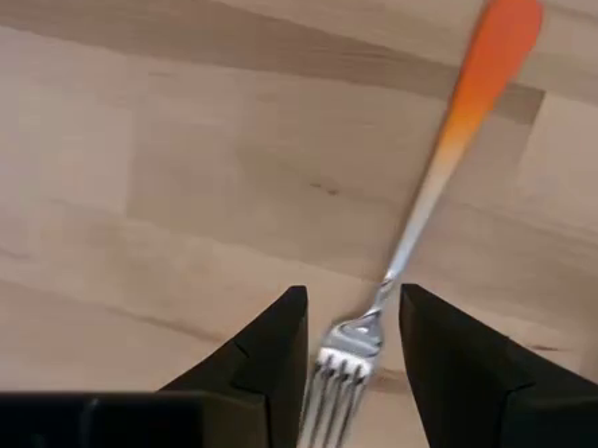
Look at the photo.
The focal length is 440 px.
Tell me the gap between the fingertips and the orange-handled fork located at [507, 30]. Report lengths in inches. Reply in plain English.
Estimated at 4.5 in.

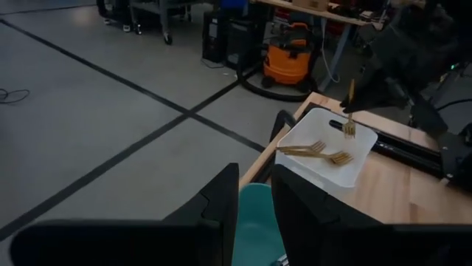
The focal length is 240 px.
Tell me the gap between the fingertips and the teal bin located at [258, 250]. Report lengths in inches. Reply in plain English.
Estimated at 10.7 in.

